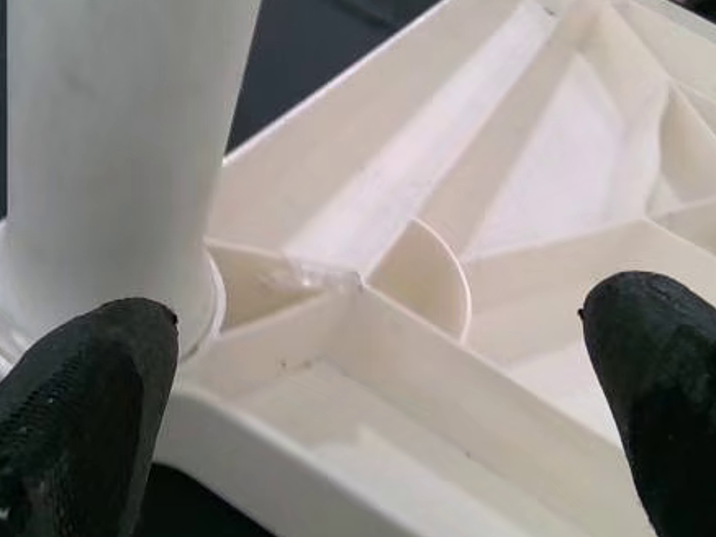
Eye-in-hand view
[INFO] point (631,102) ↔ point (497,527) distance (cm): 26.4
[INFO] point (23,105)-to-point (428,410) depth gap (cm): 8.7
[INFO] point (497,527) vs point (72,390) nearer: point (72,390)
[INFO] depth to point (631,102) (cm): 35.2
